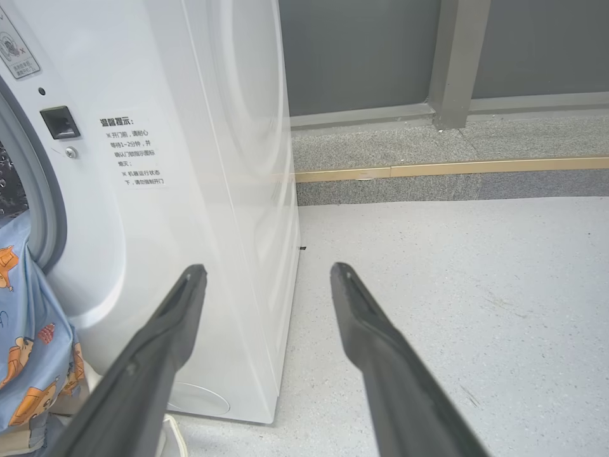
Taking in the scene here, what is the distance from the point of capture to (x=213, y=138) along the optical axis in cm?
22.8

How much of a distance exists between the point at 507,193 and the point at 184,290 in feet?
3.296

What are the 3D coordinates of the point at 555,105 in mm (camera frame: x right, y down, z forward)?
(794, -390, 1052)

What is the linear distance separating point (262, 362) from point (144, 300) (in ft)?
0.549

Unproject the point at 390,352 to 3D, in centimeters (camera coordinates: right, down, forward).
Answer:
(2.0, 2.9, 7.5)

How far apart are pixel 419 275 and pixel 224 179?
57.0cm

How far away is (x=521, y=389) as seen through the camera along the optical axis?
0.506 m

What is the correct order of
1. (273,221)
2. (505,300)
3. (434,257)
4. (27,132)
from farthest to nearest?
(434,257) → (505,300) → (273,221) → (27,132)

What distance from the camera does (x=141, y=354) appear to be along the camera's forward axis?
2.65 inches

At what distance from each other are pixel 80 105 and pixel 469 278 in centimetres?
73.2

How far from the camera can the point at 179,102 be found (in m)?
0.181

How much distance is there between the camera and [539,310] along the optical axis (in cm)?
62.0

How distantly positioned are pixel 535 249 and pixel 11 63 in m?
0.926

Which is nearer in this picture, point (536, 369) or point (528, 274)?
point (536, 369)

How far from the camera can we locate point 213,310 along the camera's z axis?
28.4 cm

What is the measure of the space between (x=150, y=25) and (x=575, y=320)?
0.771m

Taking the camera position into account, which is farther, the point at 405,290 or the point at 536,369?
the point at 405,290

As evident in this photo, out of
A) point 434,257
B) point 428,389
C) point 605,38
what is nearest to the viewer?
point 428,389

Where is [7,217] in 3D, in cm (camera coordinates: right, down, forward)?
(-38.3, -1.4, 35.6)

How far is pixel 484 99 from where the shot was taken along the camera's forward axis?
1062mm

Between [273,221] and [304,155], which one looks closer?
[273,221]

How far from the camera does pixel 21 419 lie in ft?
0.906

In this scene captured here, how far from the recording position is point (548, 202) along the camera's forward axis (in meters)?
0.894
